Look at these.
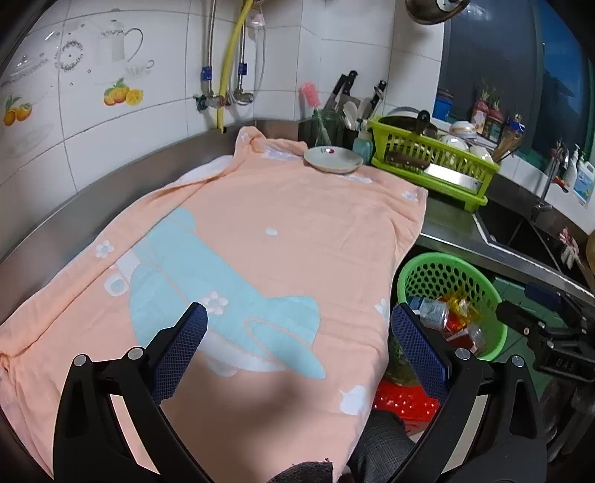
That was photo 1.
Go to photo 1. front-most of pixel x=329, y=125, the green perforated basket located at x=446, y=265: The green perforated basket located at x=446, y=265
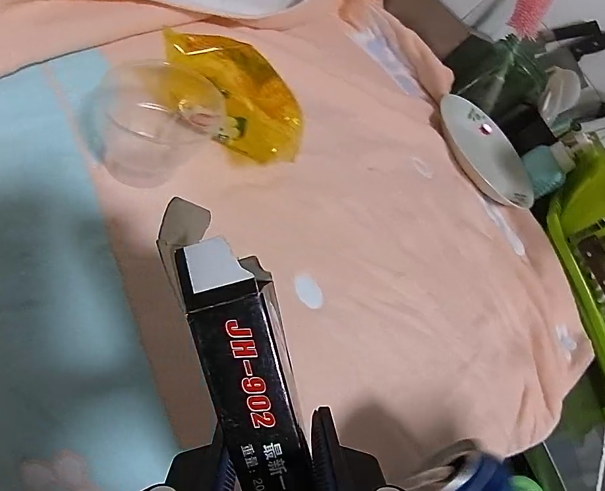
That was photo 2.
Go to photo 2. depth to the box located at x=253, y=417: 8.5 cm
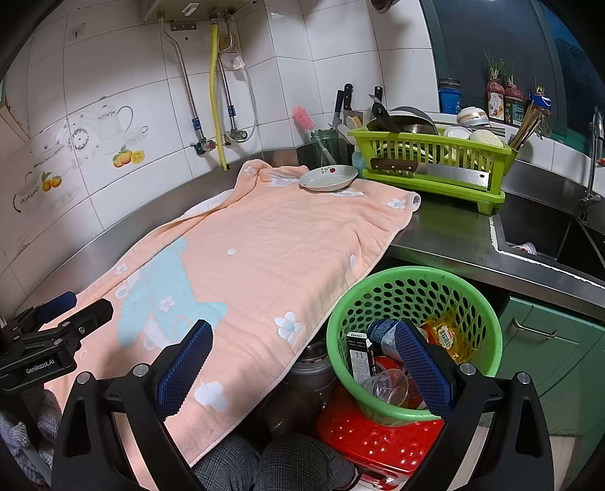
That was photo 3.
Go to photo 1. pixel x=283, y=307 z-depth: 28.2 cm
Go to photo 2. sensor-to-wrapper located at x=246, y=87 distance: 20.8 cm
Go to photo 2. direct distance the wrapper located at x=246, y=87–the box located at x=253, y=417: 17.7 cm
